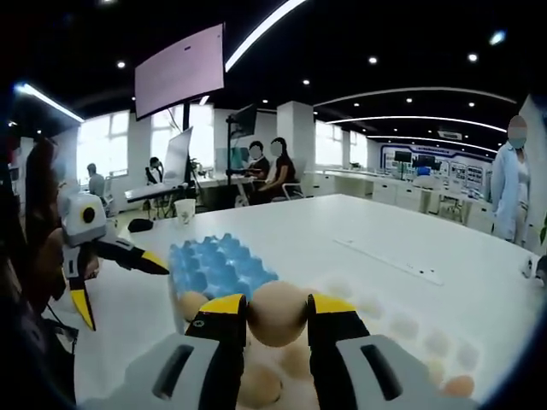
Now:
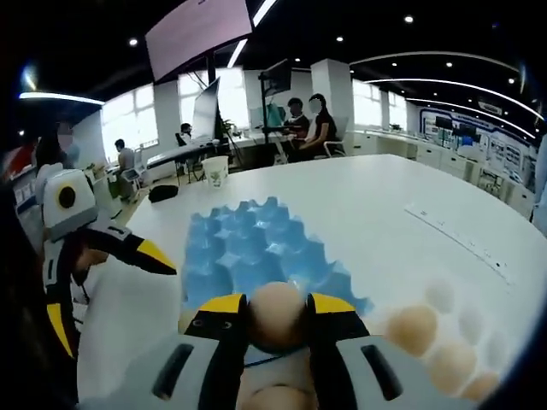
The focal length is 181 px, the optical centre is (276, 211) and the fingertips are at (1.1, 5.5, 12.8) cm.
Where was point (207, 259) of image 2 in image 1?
[186, 278]
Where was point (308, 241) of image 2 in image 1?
[266, 273]
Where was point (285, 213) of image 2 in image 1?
[247, 253]
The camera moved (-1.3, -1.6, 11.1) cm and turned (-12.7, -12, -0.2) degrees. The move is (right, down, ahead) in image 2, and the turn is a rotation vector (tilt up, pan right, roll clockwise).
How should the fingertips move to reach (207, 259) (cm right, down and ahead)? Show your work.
Match in image 1: (186, 278)
Lens distortion: too large to triangulate
Estimated depth ≈ 18.4 cm
Right of the camera ≈ -7.6 cm
Down from the camera ≈ 5.2 cm
Offset = (right, down, depth) − fingertips = (-7.6, 5.2, 18.4) − (1.1, 5.5, 12.8) = (-8.7, -0.3, 5.6) cm
Is that point where the fingertips would close? no
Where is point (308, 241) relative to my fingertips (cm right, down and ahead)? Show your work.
Match in image 1: (266, 273)
Lens distortion: too large to triangulate
Estimated depth ≈ 19.1 cm
Right of the camera = (x − centre x) × depth ÷ focal length = (308 − 276) × 19.1 ÷ 181 = 3.4 cm
Down from the camera = (y − centre y) × depth ÷ focal length = (241 − 211) × 19.1 ÷ 181 = 3.2 cm
Offset = (right, down, depth) − fingertips = (3.4, 3.2, 19.1) − (1.1, 5.5, 12.8) = (2.3, -2.3, 6.3) cm
Is that point where the fingertips would close? no
